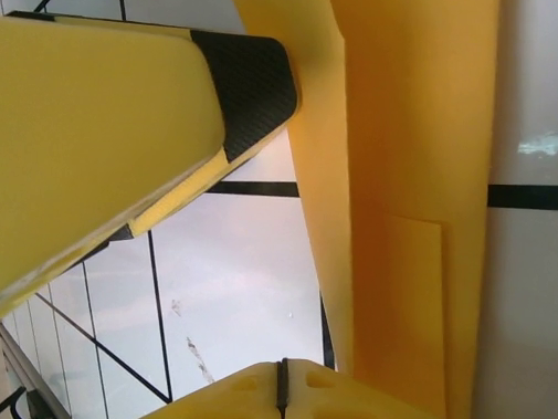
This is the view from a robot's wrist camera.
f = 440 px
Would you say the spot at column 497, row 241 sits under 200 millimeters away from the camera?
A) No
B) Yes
B
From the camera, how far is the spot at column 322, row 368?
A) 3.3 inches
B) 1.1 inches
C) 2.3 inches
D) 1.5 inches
A
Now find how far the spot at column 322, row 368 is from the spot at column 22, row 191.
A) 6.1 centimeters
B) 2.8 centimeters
A
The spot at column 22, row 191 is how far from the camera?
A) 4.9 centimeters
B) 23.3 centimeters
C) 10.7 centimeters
A
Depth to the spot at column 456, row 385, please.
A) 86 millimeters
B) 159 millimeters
A
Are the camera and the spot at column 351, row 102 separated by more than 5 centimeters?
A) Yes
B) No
A
